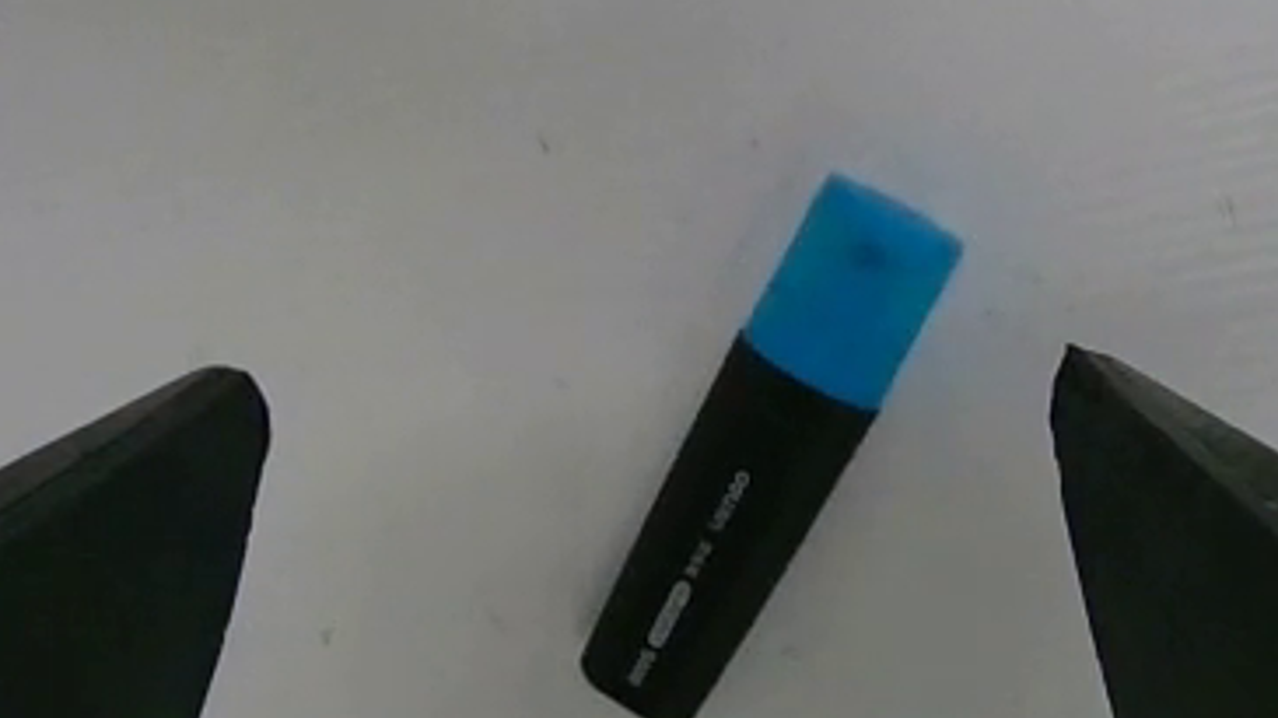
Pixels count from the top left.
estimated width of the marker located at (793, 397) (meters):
0.026
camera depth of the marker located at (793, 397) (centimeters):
23.2
